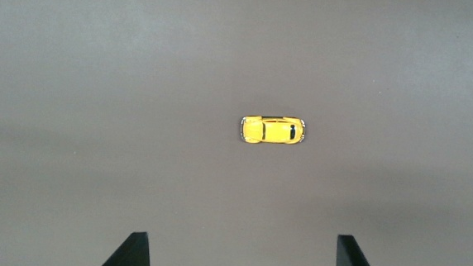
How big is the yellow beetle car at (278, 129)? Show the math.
Actual size ≈ 11.1 cm
Opposite edges: (240, 128), (304, 130)
Size in pixels = √((304 - 240)² + (130 - 128)²) = 64 px
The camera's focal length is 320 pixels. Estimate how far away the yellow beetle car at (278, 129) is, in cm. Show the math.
Distance = focal length × actual size / size in pixels = 320 × 11.1 / 64 = 55.5 cm
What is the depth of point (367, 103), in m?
0.577
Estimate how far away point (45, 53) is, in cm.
57.1
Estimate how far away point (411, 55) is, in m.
0.566
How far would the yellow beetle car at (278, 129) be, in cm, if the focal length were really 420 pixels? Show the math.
Distance = focal length × actual size / size in pixels = 420 × 11.1 / 64 = 72.8 cm
